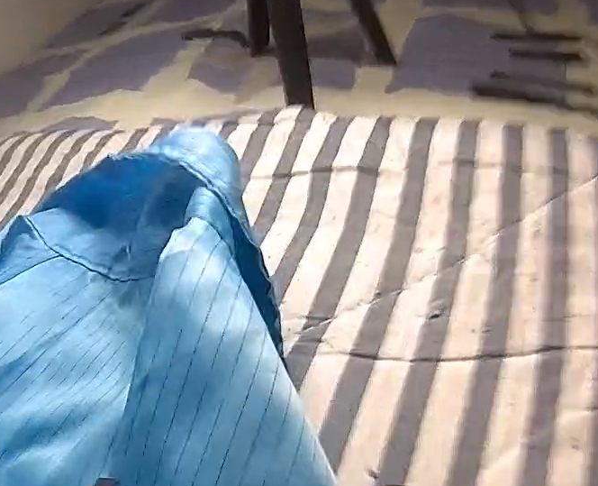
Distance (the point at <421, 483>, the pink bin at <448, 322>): Not in view
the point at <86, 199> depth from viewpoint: 0.24 metres
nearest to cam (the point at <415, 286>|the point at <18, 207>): The point at <415, 286>
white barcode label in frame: False
